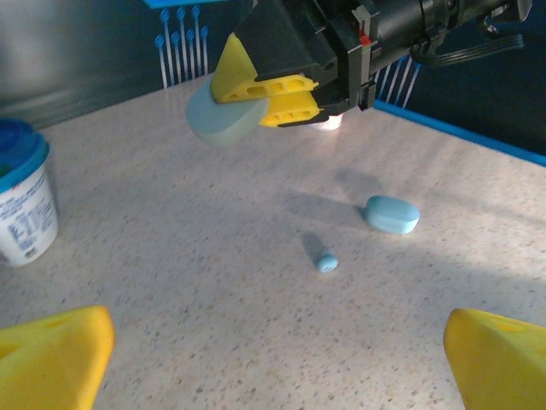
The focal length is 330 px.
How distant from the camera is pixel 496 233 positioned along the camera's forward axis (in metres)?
0.400

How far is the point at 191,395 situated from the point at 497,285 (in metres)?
0.311

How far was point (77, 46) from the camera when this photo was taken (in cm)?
48.7

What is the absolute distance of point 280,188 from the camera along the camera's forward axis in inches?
16.98

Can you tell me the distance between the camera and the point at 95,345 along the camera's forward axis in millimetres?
88

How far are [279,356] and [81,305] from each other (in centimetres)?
17.3

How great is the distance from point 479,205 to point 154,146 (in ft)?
1.503

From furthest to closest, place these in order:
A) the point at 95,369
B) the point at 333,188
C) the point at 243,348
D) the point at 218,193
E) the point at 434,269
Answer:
the point at 333,188 → the point at 218,193 → the point at 434,269 → the point at 243,348 → the point at 95,369

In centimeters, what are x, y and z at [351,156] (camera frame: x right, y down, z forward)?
(11.9, -7.3, 50.7)

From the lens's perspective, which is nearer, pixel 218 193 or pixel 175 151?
pixel 218 193

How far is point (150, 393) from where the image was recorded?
0.234m

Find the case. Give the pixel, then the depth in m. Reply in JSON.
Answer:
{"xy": [217, 115], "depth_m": 0.210}

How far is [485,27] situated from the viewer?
222 mm

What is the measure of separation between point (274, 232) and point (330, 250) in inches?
2.52

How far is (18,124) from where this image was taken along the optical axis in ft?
0.949

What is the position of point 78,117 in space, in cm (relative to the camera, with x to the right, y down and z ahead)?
(-31.3, -14.0, 53.0)

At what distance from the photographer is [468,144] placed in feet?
1.884

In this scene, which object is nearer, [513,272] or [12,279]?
[12,279]
